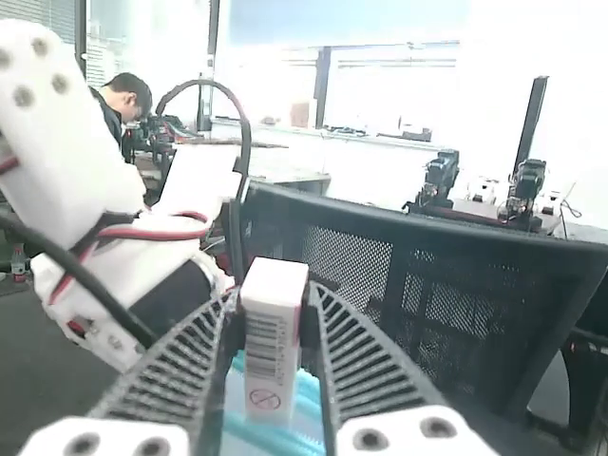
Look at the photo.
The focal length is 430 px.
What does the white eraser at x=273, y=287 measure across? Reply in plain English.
The physical width of the white eraser at x=273, y=287 comes out to 1.6 cm.
